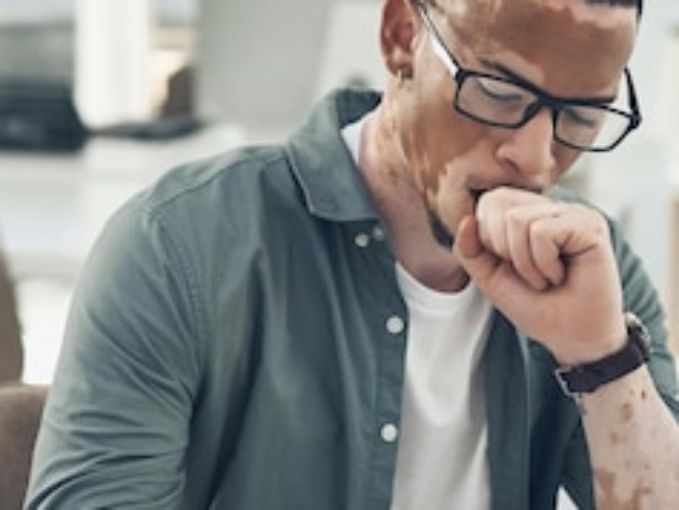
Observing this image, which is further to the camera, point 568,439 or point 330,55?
point 330,55

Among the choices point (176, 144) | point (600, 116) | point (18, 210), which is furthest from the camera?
point (176, 144)

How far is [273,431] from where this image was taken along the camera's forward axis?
5.50 ft

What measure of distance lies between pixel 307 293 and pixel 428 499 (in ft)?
0.64

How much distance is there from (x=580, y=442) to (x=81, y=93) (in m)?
5.39

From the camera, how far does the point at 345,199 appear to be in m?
1.69

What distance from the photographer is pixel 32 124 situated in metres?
4.06

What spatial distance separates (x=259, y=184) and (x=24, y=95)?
2441 mm

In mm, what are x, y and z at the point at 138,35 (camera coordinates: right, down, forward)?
(-633, -691, 7075)

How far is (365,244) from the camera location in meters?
1.70

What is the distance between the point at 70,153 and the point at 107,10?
118 inches

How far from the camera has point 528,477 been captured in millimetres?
1747

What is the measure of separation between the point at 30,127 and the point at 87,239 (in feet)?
2.94

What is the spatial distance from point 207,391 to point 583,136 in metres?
0.34

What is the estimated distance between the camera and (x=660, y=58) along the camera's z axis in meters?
5.72

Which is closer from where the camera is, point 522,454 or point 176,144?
point 522,454

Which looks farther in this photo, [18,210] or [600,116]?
[18,210]

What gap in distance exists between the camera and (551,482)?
5.82 feet

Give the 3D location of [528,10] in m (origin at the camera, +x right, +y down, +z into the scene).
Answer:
(0.13, -0.17, 1.54)

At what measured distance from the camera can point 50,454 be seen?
1.53 m

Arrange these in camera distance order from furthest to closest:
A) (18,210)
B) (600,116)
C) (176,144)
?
1. (176,144)
2. (18,210)
3. (600,116)

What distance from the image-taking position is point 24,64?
23.0 ft

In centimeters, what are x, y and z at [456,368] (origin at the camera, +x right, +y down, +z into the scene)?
(9, 9, 174)
